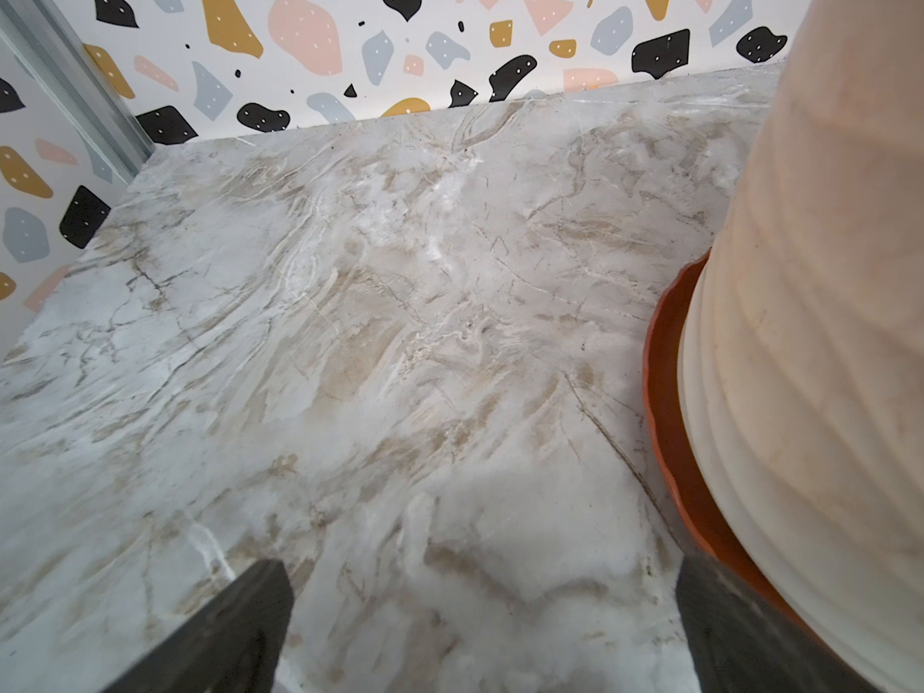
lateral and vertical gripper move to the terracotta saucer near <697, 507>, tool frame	Right 7cm / down 2cm
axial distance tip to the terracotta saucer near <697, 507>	4cm
